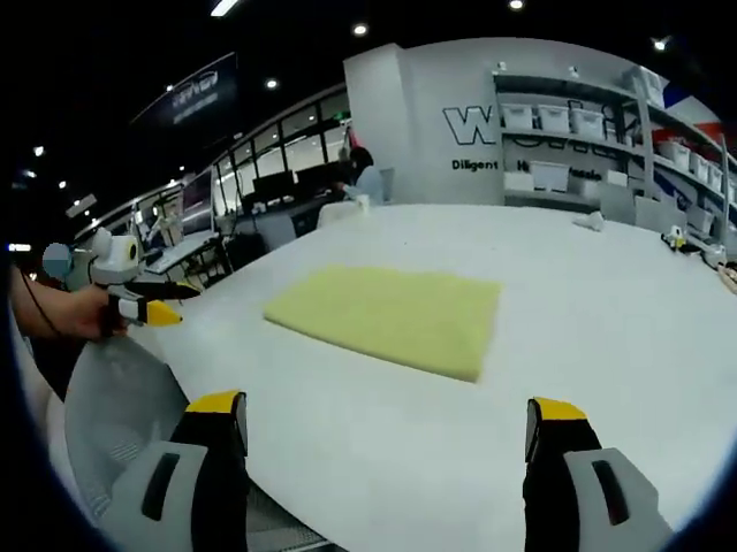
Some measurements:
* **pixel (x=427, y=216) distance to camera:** 91 cm
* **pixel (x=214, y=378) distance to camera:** 28 cm
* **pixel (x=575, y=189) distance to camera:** 163 cm
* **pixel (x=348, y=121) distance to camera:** 316 cm
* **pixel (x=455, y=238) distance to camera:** 64 cm
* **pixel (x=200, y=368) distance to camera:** 30 cm
